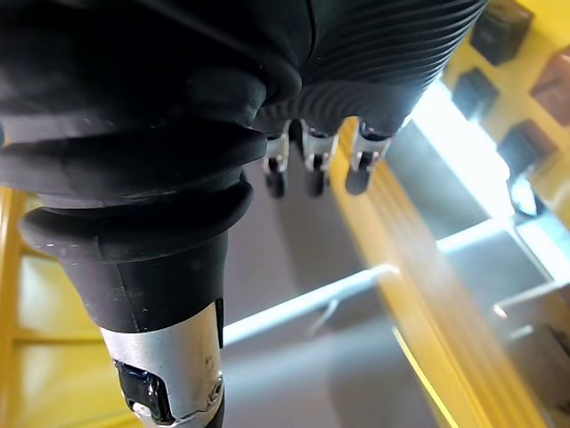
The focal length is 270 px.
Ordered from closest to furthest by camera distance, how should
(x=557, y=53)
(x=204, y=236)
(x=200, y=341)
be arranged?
(x=204, y=236)
(x=200, y=341)
(x=557, y=53)

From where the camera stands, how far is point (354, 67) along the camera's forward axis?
2.91 inches

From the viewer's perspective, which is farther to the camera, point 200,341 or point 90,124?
point 200,341

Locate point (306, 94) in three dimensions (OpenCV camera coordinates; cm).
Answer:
(0.9, -4.2, 8.6)

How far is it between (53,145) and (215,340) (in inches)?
2.85

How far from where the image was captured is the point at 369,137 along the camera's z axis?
14.3 centimetres

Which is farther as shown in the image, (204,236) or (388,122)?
(388,122)

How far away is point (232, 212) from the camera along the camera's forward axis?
6.7 cm

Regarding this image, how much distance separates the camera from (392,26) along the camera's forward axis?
6.2 centimetres

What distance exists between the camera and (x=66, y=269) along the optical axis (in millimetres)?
65

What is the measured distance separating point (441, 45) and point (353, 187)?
4.20 inches

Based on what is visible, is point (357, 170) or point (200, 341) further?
point (357, 170)

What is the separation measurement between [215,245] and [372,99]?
7.2 centimetres

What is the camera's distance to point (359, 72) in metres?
0.08

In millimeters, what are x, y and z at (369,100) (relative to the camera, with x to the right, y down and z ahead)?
(31, -43, 92)

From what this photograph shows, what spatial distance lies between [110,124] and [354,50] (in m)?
0.06

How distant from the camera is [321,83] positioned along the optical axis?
0.08 m

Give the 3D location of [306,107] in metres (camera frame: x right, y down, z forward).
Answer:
(0.010, -0.041, 0.093)

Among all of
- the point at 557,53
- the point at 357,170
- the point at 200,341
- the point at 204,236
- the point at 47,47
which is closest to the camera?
the point at 47,47

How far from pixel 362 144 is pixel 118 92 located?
133 mm

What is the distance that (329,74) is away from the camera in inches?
3.00

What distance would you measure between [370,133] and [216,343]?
12.3 centimetres

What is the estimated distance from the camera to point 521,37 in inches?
20.98
